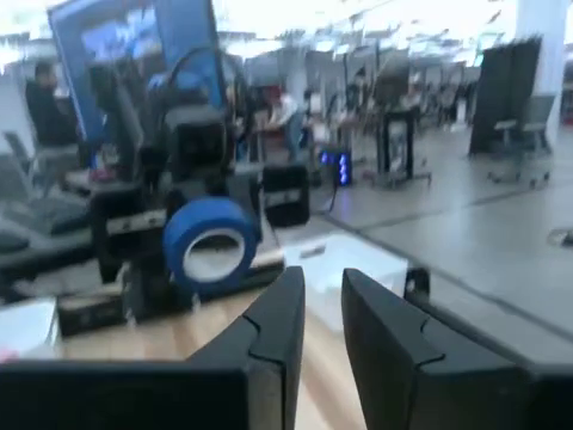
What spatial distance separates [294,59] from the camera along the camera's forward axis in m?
5.061

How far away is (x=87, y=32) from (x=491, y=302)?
91.35 inches

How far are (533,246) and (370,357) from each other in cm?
336.7

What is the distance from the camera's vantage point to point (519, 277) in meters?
2.481

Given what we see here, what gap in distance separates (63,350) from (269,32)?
5.053m

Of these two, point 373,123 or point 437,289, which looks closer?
point 437,289

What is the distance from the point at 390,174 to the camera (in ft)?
16.795

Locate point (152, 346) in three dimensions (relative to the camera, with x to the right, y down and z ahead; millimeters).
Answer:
(-198, 195, 572)

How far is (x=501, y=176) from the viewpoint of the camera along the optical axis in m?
4.812

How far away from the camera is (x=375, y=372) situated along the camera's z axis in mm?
76

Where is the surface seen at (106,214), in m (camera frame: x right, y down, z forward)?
(-0.142, -0.001, 0.306)

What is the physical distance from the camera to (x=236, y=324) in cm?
7.2

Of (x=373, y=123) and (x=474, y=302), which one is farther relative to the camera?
(x=373, y=123)

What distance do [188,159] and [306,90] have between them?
510.9 centimetres

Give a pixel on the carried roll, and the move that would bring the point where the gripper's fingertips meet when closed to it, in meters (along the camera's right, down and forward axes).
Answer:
[211, 241], offset (-0.060, -0.001, 0.150)

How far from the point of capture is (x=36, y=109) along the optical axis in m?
3.834

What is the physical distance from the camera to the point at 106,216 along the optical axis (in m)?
0.306

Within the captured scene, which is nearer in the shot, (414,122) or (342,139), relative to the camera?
(414,122)
